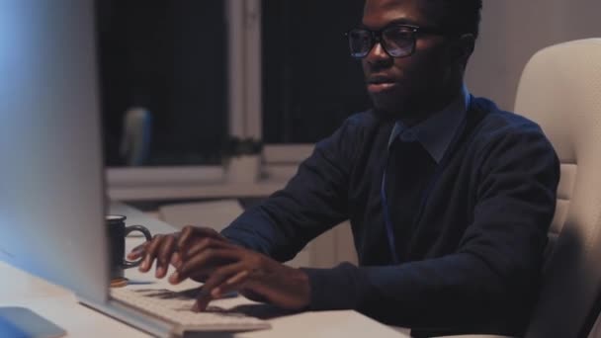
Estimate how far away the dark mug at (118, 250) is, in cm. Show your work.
Edge pixels: (120, 214), (125, 283)
Actual size: about 9.7 cm
Size in the image = sqrt((125 - 120)^2 + (283 - 214)^2) = 69 px
Focal length: about 780 px
Distance = focal length * actual size / size in the image = 780 * 9.7 / 69 = 109.7 cm
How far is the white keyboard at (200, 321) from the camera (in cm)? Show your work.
Edge pixels: (111, 289), (270, 326)
Actual size: about 18.2 cm
Size in the image = sqrt((270 - 111)^2 + (326 - 289)^2) = 163 px
Distance = focal length * actual size / size in the image = 780 * 18.2 / 163 = 87.1 cm
